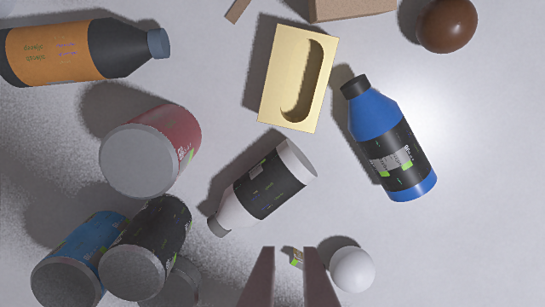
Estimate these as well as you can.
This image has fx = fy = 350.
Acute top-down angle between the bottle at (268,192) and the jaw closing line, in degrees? 41
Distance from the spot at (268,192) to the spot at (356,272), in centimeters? 14.6
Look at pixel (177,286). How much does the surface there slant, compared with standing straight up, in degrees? 90
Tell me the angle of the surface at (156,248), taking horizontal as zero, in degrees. 90
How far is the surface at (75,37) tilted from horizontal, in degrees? 25
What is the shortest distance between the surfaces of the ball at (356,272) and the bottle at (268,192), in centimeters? 9.9
